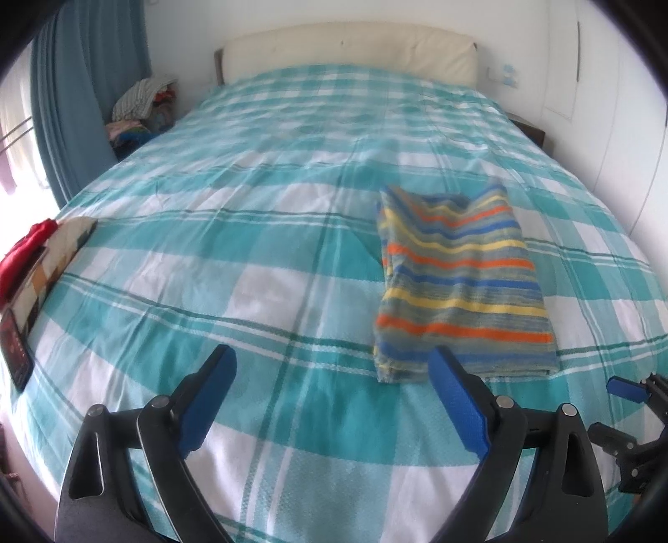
Q1. Please give distance of the point at (514,120) from the teal-and-white checked cotton cover at (267,259). (in millimeters) Answer in JSON.
A1. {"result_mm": 1699}

Q2. Of the teal-and-white checked cotton cover at (267,259) and the point at (502,297), which lies nearer to the camera? Answer in JSON.
A2. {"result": "point at (502,297)"}

Q3. Find which of the point at (514,120) and the point at (541,346) lies farther from the camera. Answer in JSON.
A3. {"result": "point at (514,120)"}

Q4. Find the depth of the point at (396,332). (in millimeters) Answer in JSON.
A4. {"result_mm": 195}

Q5. How far from the camera would you say the point at (342,54) is? (in millimeters) Answer in JSON.
A5. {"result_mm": 1094}

Q6. Taking 80mm as the threshold, is the point at (349,482) beyond it from the camera? Answer in JSON.
A6. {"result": true}

